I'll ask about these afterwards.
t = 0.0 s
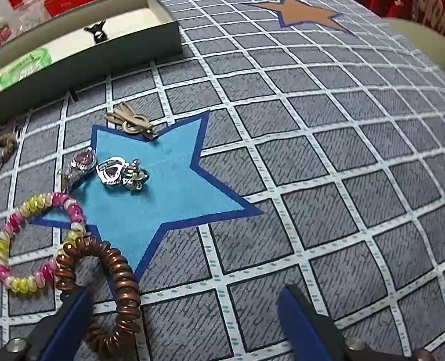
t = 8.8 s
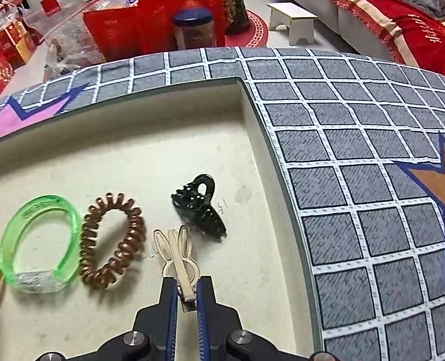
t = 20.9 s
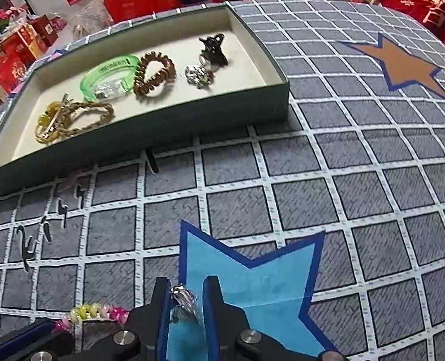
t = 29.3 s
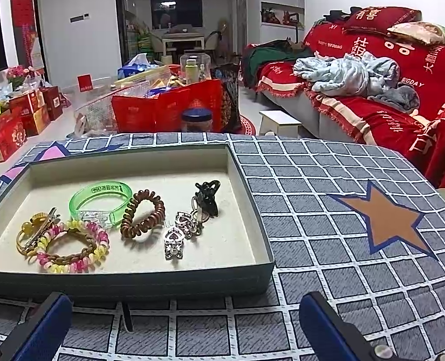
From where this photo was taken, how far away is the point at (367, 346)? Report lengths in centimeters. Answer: 6 centimeters
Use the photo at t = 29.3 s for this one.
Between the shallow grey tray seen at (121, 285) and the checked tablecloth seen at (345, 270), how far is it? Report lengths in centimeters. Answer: 20 centimeters
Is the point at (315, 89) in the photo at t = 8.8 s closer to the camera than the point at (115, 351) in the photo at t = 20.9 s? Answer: no
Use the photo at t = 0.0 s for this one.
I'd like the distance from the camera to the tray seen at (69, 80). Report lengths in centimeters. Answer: 22 centimeters
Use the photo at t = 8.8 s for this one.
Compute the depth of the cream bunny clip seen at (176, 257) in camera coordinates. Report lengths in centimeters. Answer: 14 centimeters
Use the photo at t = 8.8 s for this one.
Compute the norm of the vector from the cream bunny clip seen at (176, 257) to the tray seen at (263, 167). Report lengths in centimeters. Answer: 8 centimeters
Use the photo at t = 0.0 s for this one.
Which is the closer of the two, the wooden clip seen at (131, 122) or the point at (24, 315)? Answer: the point at (24, 315)
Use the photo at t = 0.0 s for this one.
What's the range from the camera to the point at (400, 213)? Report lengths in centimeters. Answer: 14 centimeters
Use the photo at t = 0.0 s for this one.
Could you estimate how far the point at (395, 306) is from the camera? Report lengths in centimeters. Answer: 11 centimeters
